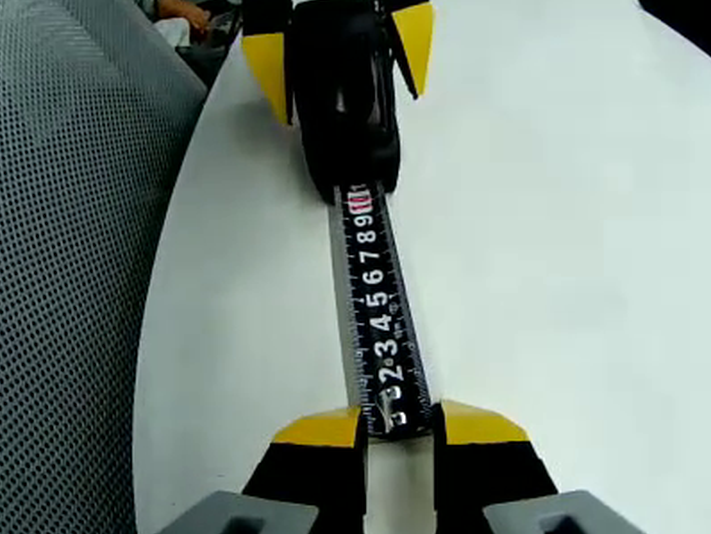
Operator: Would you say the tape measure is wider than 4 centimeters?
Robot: No.
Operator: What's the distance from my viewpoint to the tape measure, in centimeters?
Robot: Depth: 13.3 centimeters.
